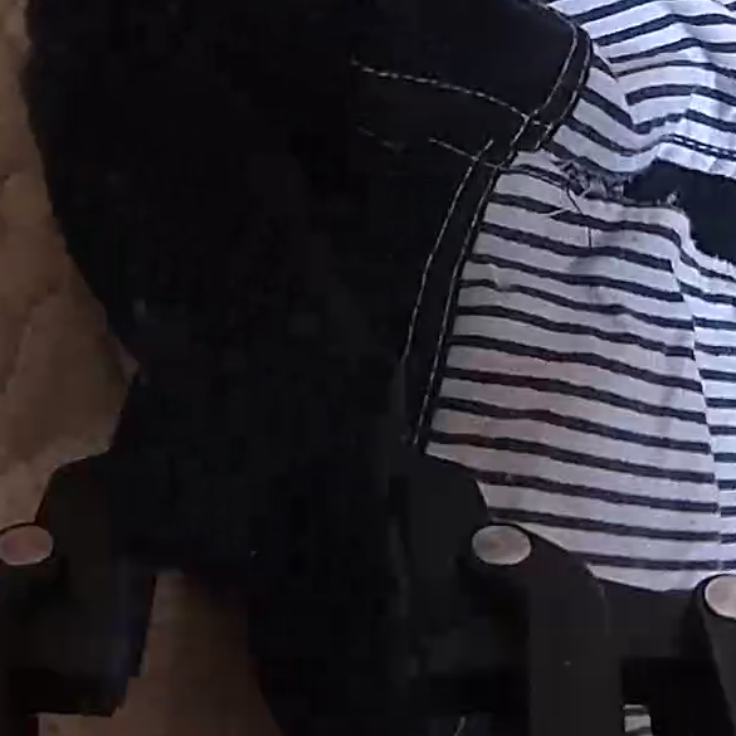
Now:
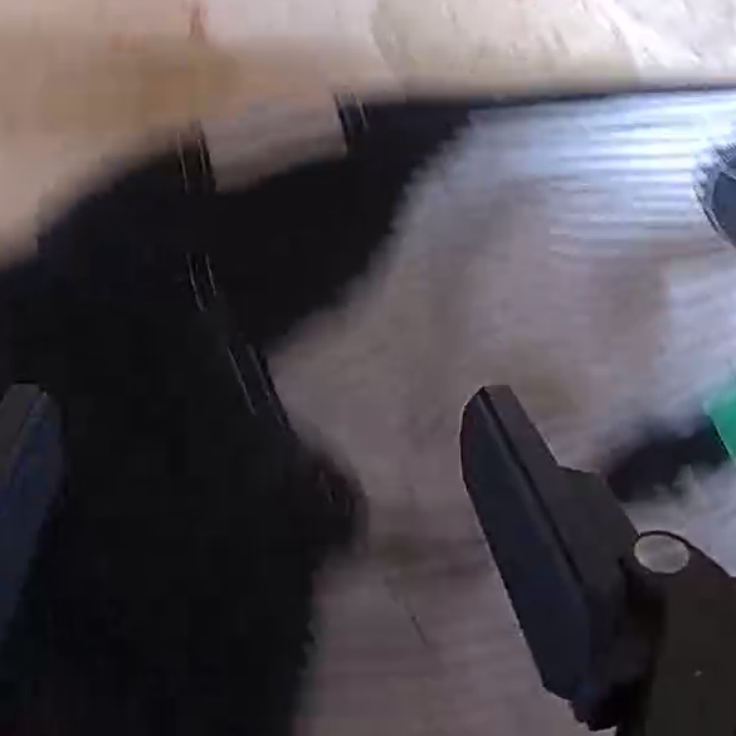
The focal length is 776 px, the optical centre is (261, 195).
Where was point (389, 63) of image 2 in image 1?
out of view
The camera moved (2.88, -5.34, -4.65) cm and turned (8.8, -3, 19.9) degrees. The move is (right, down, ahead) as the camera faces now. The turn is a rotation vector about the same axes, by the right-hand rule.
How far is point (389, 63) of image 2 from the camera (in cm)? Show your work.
Match in image 1: out of view, so can't triangulate
Depth by eye ≈ 28.2 cm
